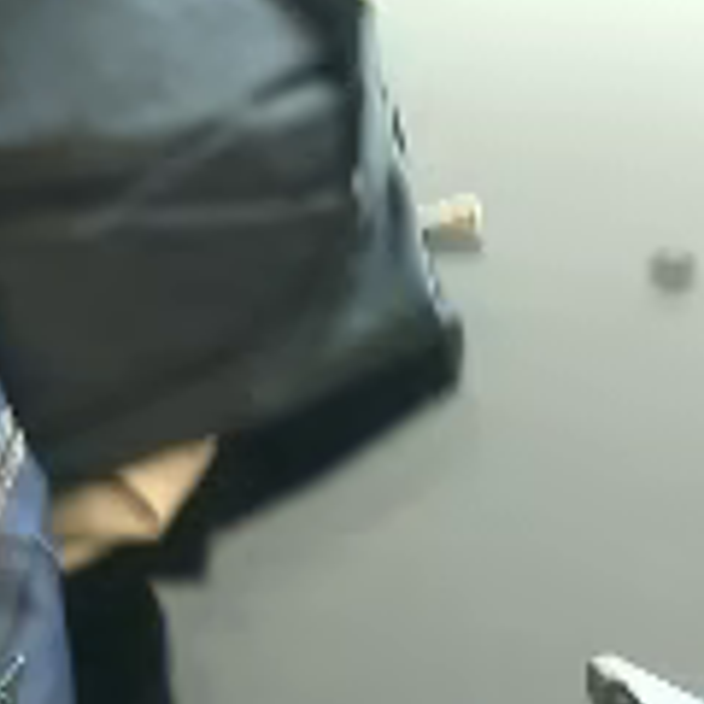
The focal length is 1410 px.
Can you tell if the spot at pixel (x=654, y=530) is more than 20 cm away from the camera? Yes
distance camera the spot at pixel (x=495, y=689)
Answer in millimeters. ~413 mm
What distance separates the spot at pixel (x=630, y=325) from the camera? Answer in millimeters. ~466 mm
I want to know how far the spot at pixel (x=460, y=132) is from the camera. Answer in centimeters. ~51.9 cm
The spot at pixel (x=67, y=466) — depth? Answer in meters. ~0.422 m
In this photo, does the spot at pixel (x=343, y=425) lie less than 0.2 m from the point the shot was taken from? No
